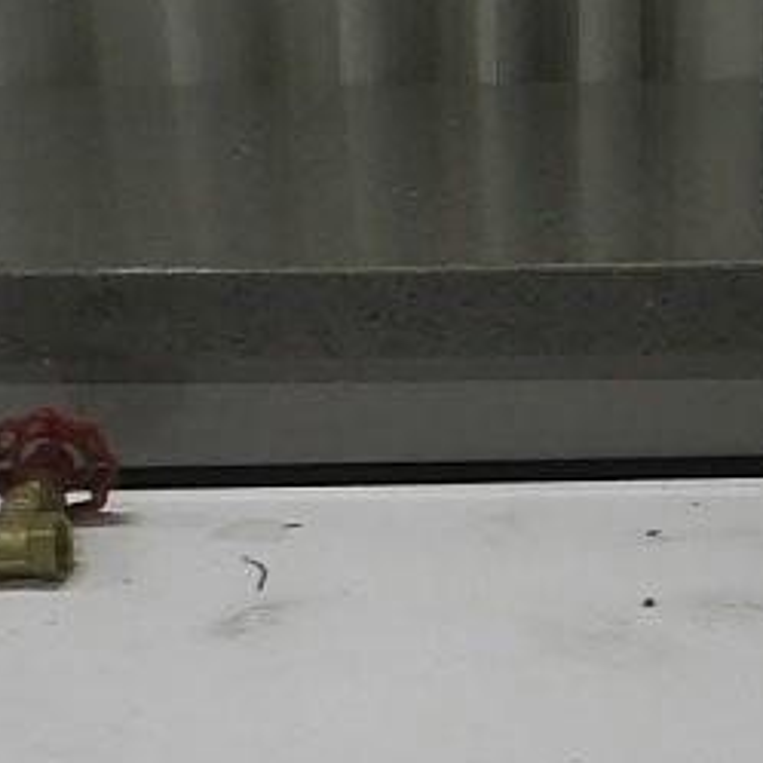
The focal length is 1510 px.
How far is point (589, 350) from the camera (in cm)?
63.1
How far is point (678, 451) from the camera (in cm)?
66.8
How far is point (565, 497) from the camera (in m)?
0.65
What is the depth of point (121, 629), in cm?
53.6
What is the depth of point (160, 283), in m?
0.62
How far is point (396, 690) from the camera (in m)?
0.49
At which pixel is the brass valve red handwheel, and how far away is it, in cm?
(38, 455), 60.2 cm
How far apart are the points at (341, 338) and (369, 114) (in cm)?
65.8
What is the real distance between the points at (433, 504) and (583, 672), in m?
0.17
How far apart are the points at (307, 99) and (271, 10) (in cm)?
7.7
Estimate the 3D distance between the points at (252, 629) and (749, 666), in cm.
17.5
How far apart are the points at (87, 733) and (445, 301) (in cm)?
24.4
